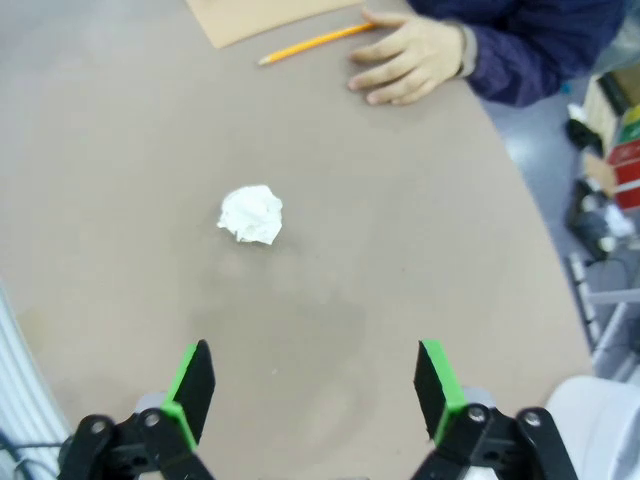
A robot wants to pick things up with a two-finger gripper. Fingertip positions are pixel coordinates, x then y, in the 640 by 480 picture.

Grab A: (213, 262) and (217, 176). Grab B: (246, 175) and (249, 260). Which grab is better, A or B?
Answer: B

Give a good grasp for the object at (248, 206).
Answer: [[215, 202], [290, 229]]

